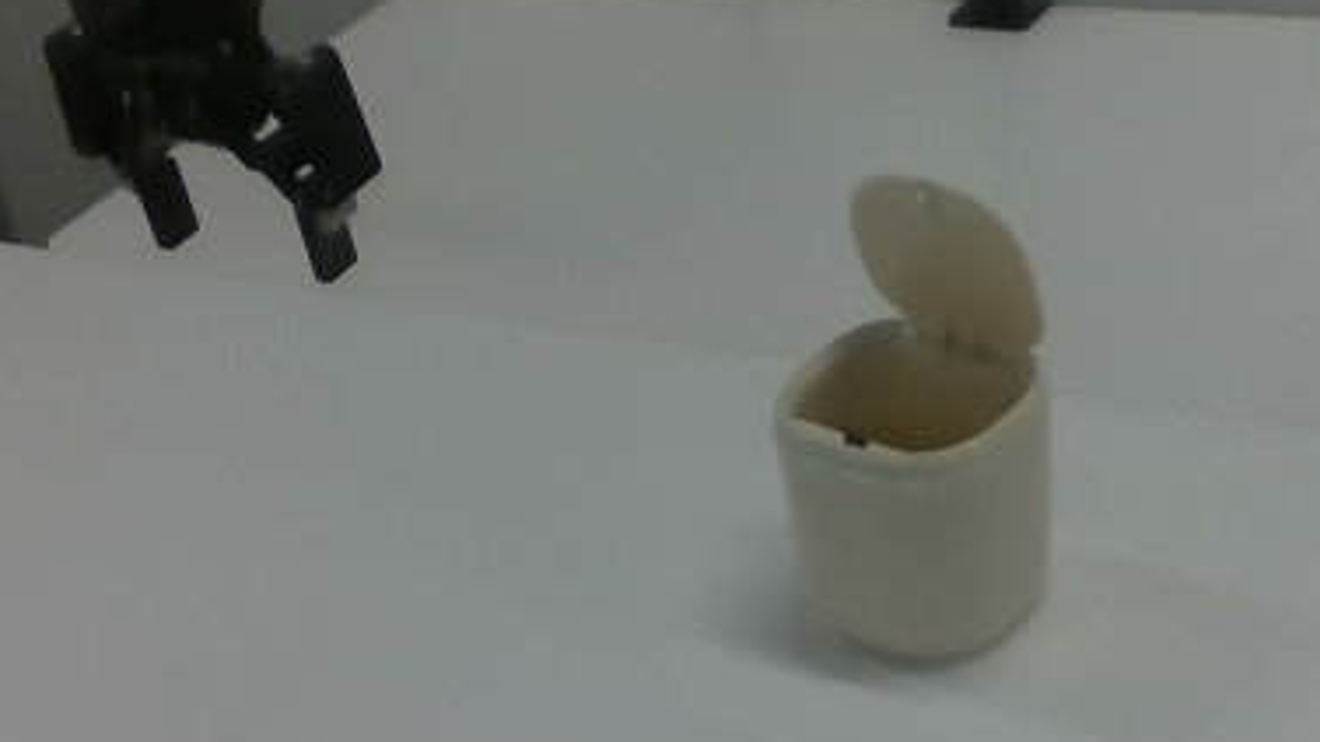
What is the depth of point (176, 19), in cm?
82.5
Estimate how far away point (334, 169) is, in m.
0.853
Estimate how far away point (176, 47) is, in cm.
83.1
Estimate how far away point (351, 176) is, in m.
0.863
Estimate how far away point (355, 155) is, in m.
0.870
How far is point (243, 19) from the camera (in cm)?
84.3
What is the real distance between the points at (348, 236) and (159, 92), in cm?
9.6
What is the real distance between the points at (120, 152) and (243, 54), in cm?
10.1
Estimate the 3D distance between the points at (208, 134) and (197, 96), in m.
0.026
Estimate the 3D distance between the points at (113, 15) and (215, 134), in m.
0.066
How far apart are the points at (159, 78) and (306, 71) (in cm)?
7.6
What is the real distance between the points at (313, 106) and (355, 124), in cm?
2.5
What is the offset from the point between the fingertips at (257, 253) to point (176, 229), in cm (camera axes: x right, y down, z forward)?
-3.9, -1.2, 1.6
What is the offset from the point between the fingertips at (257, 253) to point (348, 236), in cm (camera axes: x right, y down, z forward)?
4.6, -0.4, -3.7
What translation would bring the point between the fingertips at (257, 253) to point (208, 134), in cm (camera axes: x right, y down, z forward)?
-1.0, -4.4, -5.2
